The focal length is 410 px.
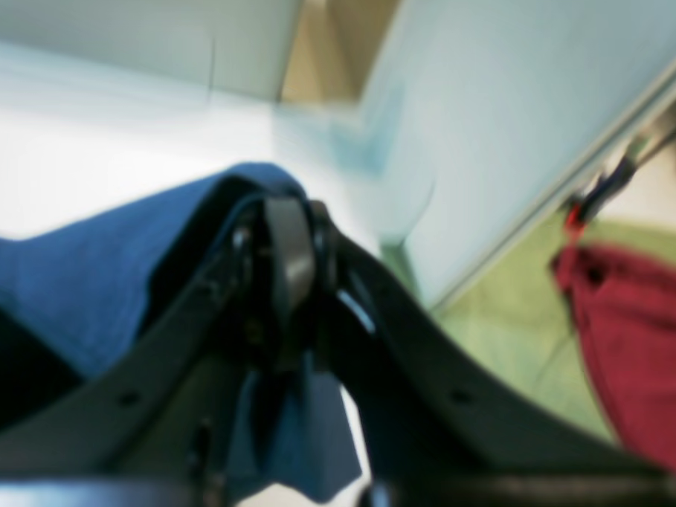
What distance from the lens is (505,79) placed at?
374 mm

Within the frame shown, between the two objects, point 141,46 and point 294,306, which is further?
point 141,46

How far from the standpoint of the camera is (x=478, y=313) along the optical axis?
522 millimetres

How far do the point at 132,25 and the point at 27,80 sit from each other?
152 millimetres

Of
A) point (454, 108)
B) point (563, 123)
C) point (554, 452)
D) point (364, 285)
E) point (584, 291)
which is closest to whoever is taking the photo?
point (554, 452)

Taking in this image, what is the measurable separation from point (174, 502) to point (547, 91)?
37.7 cm

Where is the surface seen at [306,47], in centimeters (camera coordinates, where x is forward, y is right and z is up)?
(77.8, -6.2, 39.3)

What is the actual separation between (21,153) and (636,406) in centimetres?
77.7

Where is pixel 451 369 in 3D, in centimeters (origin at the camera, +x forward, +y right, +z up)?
(6.5, 1.7, -1.8)

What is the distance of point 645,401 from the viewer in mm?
531

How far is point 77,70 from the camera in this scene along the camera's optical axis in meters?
0.51

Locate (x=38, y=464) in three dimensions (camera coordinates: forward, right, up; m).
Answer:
(0.043, -0.035, -0.025)

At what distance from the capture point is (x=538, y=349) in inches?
20.60

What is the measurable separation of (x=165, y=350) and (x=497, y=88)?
0.40 meters

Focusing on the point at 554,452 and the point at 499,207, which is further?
the point at 499,207

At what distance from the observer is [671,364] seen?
1.919 feet

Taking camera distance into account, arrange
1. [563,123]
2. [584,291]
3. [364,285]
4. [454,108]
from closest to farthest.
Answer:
[364,285] < [563,123] < [454,108] < [584,291]

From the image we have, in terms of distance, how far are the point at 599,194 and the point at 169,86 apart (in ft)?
2.35

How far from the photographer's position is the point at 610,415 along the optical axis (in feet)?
1.65

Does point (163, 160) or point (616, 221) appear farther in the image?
point (616, 221)

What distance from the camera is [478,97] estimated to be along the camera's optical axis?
406 millimetres

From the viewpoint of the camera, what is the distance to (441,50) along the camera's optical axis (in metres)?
0.46

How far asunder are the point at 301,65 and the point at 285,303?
28.59 inches
